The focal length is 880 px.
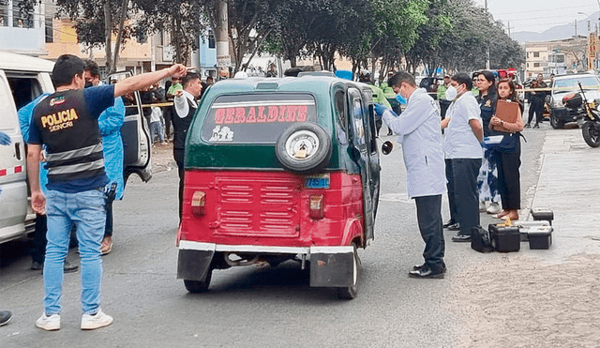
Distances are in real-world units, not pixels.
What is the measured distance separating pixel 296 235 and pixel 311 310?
60 centimetres

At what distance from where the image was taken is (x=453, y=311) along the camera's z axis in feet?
22.6

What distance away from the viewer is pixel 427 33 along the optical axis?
5456cm

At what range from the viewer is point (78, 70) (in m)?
6.50

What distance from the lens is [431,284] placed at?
790cm

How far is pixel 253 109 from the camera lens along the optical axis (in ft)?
23.7

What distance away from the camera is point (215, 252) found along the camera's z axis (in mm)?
7266

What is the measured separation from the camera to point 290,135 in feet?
22.5

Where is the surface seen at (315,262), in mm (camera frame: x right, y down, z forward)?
(122, 698, 6949)

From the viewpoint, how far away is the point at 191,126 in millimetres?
7340

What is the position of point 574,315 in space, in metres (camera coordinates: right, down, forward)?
(2.09, 1.08, 6.69)

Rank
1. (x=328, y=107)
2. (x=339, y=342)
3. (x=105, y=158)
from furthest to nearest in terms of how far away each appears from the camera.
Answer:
(x=105, y=158) > (x=328, y=107) > (x=339, y=342)

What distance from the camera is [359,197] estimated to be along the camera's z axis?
7441mm

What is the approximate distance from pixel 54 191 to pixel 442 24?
48.5 meters

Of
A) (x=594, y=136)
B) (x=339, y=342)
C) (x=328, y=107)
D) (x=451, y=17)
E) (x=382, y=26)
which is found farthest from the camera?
(x=451, y=17)

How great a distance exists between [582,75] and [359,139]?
83.9 ft

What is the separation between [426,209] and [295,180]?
5.47ft

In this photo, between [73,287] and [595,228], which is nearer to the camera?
[73,287]

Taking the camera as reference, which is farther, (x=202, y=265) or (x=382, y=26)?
(x=382, y=26)

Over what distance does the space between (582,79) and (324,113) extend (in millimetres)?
25761

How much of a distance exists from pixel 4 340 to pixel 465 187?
17.9 ft

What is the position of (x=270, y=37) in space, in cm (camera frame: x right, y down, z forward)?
(-123, -565, 3647)

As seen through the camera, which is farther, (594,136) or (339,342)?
(594,136)
